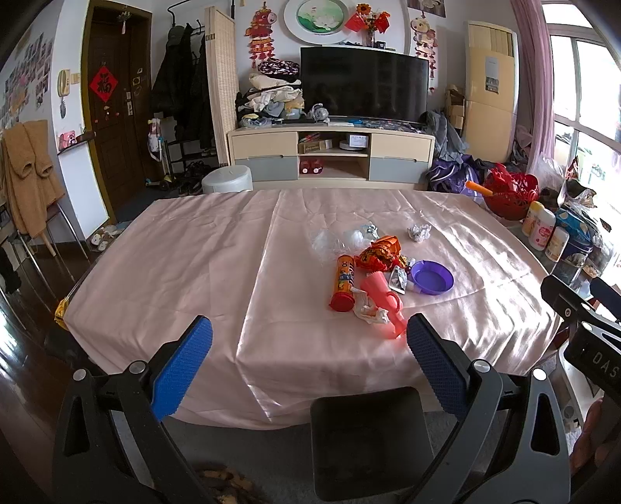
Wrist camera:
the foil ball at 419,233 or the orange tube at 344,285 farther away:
The foil ball
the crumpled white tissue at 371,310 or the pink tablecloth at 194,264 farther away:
The pink tablecloth
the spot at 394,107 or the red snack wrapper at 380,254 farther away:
The spot at 394,107
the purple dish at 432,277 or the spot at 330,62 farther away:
The spot at 330,62
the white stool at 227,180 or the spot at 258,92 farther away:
The spot at 258,92
